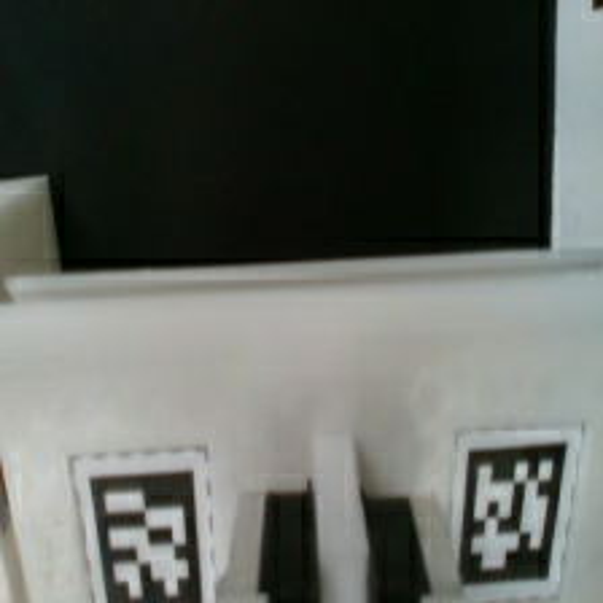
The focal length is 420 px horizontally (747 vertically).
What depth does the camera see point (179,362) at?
Around 0.108m.
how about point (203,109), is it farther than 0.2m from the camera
No.
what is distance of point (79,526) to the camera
Around 0.118m.
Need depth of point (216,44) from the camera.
Around 0.126m.
